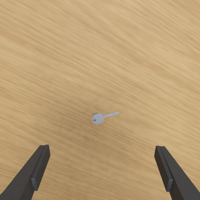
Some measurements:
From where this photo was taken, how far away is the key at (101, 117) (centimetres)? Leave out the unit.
32.6
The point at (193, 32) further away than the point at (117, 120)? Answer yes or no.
no
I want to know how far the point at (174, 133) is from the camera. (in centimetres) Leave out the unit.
34.3
